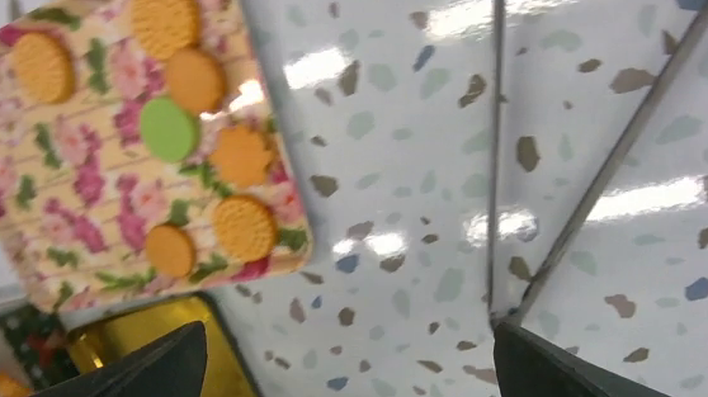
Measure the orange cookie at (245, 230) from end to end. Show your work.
Real size: about 4.7 cm
Edge pixels: (234, 195), (255, 260)
Apparent size = sqrt((255 - 234)^2 + (260 - 195)^2) = 68 px
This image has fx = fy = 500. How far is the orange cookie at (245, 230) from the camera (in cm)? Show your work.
Distance from the camera = focal length * real size / apparent size = 500 * 4.7 / 68 = 34.6 cm
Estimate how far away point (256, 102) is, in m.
0.318
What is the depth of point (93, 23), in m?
0.336
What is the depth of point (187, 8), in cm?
30.1
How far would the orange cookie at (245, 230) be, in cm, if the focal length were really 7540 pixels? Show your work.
Distance from the camera = focal length * real size / apparent size = 7540 * 4.7 / 68 = 521.1 cm
